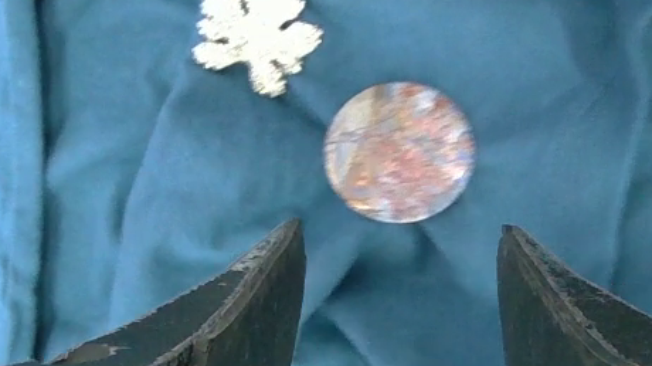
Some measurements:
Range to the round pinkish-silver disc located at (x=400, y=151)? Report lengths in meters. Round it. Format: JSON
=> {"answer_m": 0.19}
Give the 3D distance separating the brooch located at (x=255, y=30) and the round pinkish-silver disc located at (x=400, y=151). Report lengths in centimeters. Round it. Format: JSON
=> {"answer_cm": 6}
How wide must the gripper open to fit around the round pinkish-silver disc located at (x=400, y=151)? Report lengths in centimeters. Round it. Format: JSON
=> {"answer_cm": 5}
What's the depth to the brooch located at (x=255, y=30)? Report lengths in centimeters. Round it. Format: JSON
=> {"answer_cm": 19}
